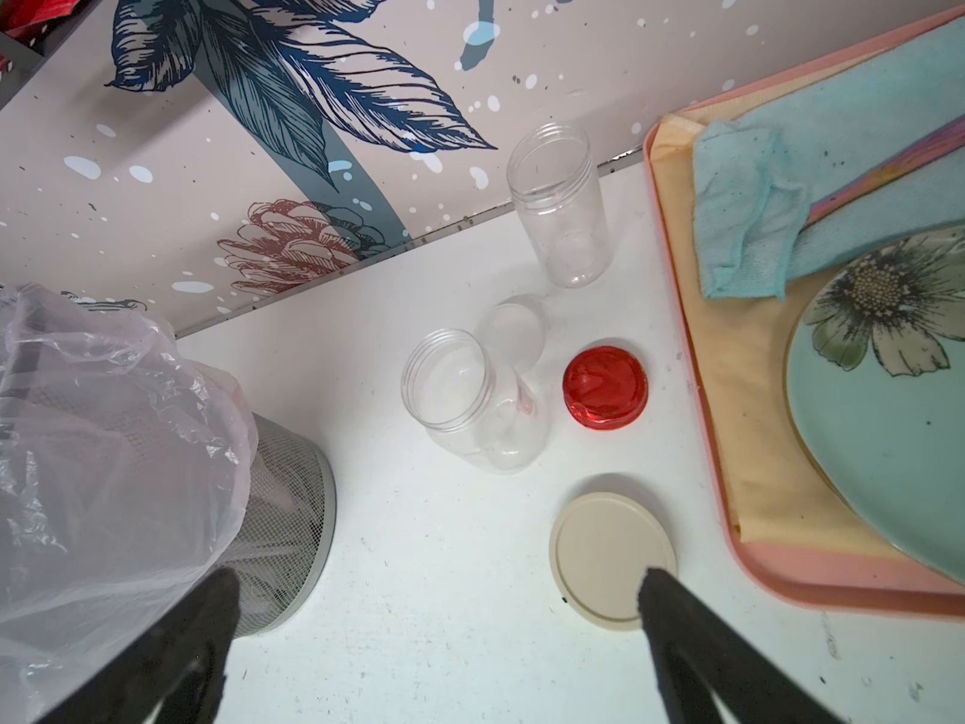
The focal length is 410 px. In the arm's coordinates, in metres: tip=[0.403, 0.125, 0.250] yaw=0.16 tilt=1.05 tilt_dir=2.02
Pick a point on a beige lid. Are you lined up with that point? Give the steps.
Beige lid: at (608, 539)
Where the gripper would land if it went straight down: (590, 600)
Error right in the picture ≈ 0.019 m
Error up in the picture ≈ 0.034 m
Picture right, in the arm's axes = (cos(yaw), sin(yaw)) = (cos(0.16), sin(0.16)) = (0.987, 0.159)
Picture up, in the arm's axes = (-sin(yaw), cos(yaw)) = (-0.159, 0.987)
Move = error right × picture right + error up × picture up = 0.019 × (0.987, 0.159) + 0.034 × (-0.159, 0.987) = (0.013, 0.037) m
New position = tip + move = (0.403, 0.125) + (0.013, 0.037) = (0.416, 0.162) m
Length of the move = √(0.013² + 0.037²) = 0.039 m
Lined up (within 0.02 m)? 0.039 ≥ 0.02, so no
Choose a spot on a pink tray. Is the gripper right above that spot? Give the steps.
Pink tray: at (821, 579)
Where the gripper would land if it went straight down: (590, 600)
Error right in the picture ≈ 0.128 m
Error up in the picture ≈ 0.010 m
Picture right, in the arm's axes = (cos(yaw), sin(yaw)) = (cos(0.16), sin(0.16)) = (0.987, 0.159)
Picture up, in the arm's axes = (-sin(yaw), cos(yaw)) = (-0.159, 0.987)
Move = error right × picture right + error up × picture up = 0.128 × (0.987, 0.159) + 0.010 × (-0.159, 0.987) = (0.125, 0.030) m
New position = tip + move = (0.403, 0.125) + (0.125, 0.030) = (0.528, 0.155) m
Length of the move = √(0.125² + 0.030²) = 0.129 m
Lined up (within 0.02 m)? 0.129 ≥ 0.02, so no
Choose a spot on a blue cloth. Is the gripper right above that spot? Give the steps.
Blue cloth: at (777, 159)
Where the gripper would land if it went straight down: (590, 600)
Error right in the picture ≈ 0.189 m
Error up in the picture ≈ 0.273 m
Picture right, in the arm's axes = (cos(yaw), sin(yaw)) = (cos(0.16), sin(0.16)) = (0.987, 0.159)
Picture up, in the arm's axes = (-sin(yaw), cos(yaw)) = (-0.159, 0.987)
Move = error right × picture right + error up × picture up = 0.189 × (0.987, 0.159) + 0.273 × (-0.159, 0.987) = (0.143, 0.300) m
New position = tip + move = (0.403, 0.125) + (0.143, 0.300) = (0.546, 0.425) m
Length of the move = √(0.143² + 0.300²) = 0.332 m
Lined up (within 0.02 m)? 0.332 ≥ 0.02, so no
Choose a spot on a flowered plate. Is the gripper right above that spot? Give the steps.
Flowered plate: at (901, 342)
Where the gripper would land if it went straight down: (590, 600)
Error right in the picture ≈ 0.206 m
Error up in the picture ≈ 0.127 m
Picture right, in the arm's axes = (cos(yaw), sin(yaw)) = (cos(0.16), sin(0.16)) = (0.987, 0.159)
Picture up, in the arm's axes = (-sin(yaw), cos(yaw)) = (-0.159, 0.987)
Move = error right × picture right + error up × picture up = 0.206 × (0.987, 0.159) + 0.127 × (-0.159, 0.987) = (0.183, 0.158) m
New position = tip + move = (0.403, 0.125) + (0.183, 0.158) = (0.586, 0.283) m
Length of the move = √(0.183² + 0.158²) = 0.242 m
Lined up (within 0.02 m)? 0.242 ≥ 0.02, so no
